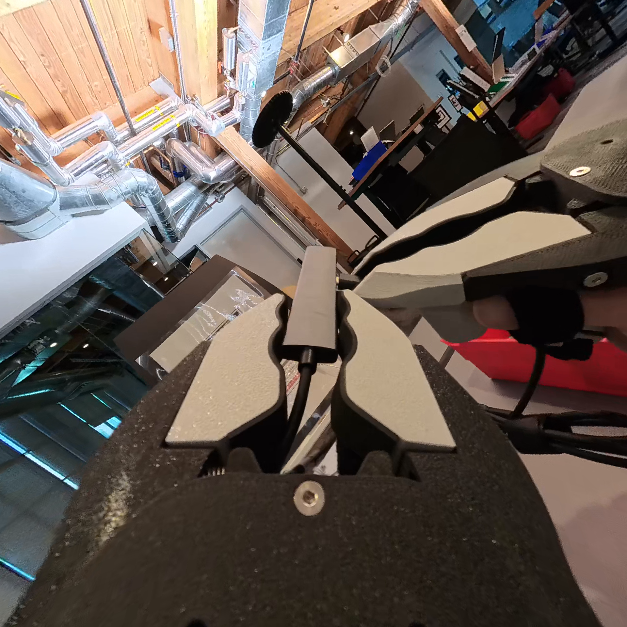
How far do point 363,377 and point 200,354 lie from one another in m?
0.054

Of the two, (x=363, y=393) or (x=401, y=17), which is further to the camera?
(x=401, y=17)

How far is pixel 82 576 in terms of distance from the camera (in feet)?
0.132

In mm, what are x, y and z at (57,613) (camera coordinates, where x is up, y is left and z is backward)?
(-43, 36, -37)

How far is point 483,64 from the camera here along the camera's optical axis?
4.596 m

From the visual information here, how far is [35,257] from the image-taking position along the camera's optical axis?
86.43 inches

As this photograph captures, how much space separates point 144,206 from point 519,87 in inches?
194.30

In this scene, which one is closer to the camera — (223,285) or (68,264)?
(223,285)

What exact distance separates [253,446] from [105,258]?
310.1 centimetres

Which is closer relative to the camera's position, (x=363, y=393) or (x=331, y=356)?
(x=363, y=393)

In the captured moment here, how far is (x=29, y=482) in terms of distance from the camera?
3.565 metres

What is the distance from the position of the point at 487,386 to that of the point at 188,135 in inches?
157.50

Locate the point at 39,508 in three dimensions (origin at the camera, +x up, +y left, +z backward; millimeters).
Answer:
(-2483, 3484, -3347)

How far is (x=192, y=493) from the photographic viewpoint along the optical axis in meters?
0.050

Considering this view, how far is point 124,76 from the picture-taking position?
2474mm

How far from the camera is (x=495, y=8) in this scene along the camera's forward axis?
15.558 feet

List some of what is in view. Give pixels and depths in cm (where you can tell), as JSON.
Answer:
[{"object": "red bin", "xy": [529, 366]}, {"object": "bench", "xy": [576, 491], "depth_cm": 25.4}, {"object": "hub", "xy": [313, 298], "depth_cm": 12.3}]

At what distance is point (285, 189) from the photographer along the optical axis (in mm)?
3041
